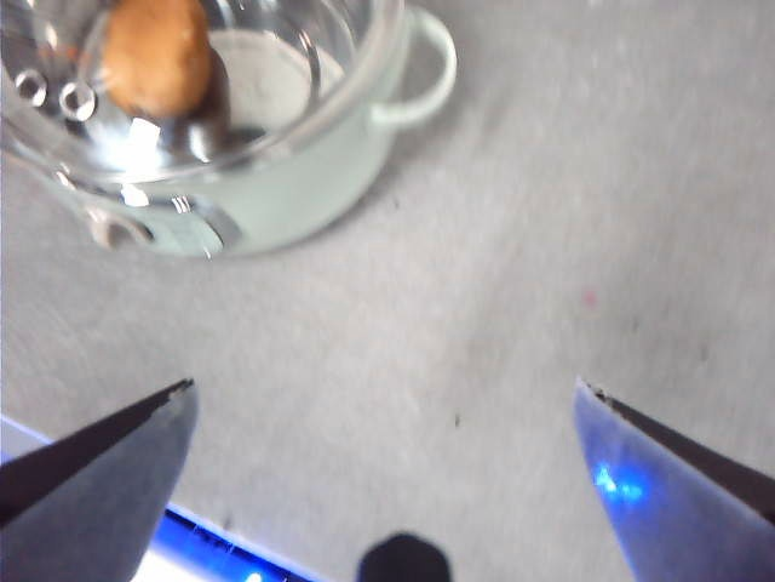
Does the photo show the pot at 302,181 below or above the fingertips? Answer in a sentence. The pot at 302,181 appears above the fingertips in the photo.
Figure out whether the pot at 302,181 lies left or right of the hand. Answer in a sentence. It's left for the pot at 302,181.
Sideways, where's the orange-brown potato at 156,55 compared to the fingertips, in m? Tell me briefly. About 0.14 m left.
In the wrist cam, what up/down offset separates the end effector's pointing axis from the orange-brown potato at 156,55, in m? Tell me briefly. 0.08 m up relative to the gripper axis.
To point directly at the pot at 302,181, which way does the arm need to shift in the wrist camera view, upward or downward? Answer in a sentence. I'd say up.
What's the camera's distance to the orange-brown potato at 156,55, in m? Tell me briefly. Maybe 0.32 m.
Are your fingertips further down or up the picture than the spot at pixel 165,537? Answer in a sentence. The fingertips are further up in the picture.
